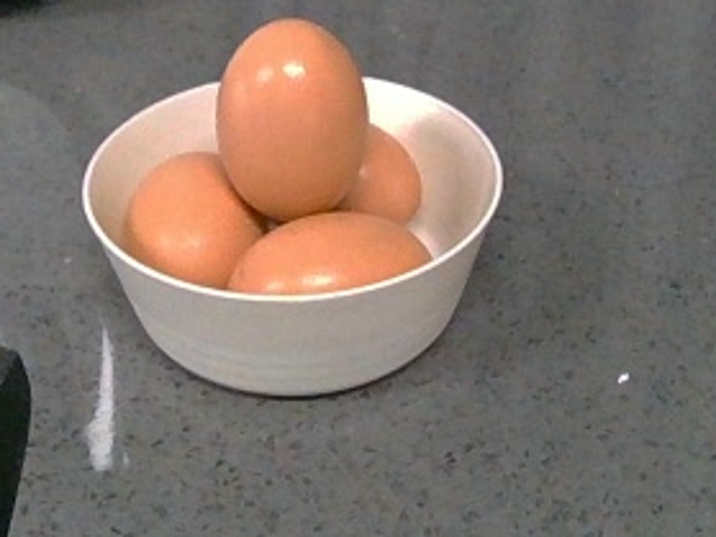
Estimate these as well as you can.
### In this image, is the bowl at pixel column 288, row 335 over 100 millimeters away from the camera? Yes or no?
Yes

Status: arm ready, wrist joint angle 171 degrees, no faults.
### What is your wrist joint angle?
171 degrees

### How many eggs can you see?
Four

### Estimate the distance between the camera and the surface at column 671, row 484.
~264 millimeters

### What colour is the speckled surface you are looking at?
Grey

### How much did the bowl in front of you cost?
I can't tell its price

